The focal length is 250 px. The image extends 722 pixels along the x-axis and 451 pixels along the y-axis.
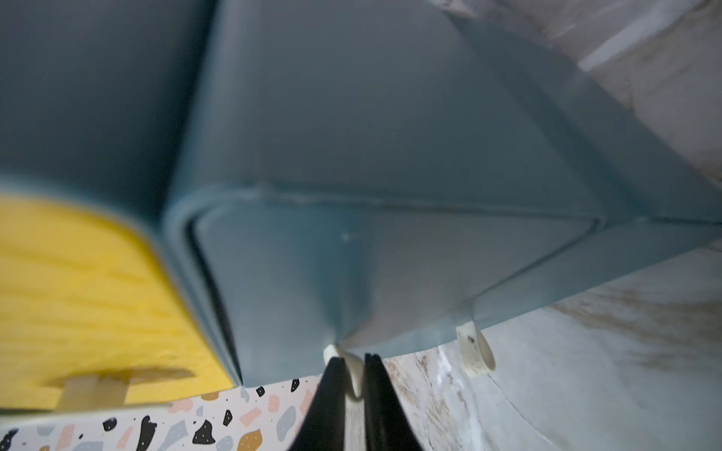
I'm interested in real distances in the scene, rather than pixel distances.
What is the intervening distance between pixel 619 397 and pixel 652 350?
0.025 m

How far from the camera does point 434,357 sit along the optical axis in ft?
0.708

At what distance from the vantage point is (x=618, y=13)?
0.109 metres

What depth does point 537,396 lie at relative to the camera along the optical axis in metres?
0.137

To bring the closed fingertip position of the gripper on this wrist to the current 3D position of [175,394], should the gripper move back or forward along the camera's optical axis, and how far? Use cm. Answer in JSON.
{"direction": "forward", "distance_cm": 2.8}

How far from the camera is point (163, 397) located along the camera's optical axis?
120 millimetres

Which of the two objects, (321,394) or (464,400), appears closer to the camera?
(321,394)

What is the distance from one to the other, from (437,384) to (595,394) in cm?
11.9

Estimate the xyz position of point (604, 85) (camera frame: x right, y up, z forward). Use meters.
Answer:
(0.111, 0.058, 0.113)

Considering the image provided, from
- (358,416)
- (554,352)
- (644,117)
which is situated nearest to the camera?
(358,416)

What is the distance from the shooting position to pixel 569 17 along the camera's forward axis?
0.413 ft

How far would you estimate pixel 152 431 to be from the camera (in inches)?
20.01

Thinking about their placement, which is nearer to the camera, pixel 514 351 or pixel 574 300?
pixel 574 300

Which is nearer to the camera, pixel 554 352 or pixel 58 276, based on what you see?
pixel 58 276

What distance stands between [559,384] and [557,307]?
3.6 cm

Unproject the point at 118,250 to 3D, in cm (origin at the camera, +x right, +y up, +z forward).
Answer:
(-3.3, -0.3, 3.5)

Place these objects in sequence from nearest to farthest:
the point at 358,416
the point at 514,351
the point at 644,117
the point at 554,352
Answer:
1. the point at 358,416
2. the point at 644,117
3. the point at 554,352
4. the point at 514,351

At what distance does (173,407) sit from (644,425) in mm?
723

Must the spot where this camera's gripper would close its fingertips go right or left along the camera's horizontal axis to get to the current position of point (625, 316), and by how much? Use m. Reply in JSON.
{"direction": "right", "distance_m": 0.111}

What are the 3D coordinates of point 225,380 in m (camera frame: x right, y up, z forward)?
(-0.059, -0.066, 0.114)

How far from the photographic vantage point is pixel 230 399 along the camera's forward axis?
56.7 centimetres

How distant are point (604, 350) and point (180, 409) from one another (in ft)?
2.349

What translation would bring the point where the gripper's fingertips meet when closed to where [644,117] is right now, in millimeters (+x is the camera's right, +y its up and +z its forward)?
(115, 90, 5)

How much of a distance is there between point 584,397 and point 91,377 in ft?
0.623

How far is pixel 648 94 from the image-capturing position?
10.0cm

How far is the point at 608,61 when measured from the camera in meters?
0.111

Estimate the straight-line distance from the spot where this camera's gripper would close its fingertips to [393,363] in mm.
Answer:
210
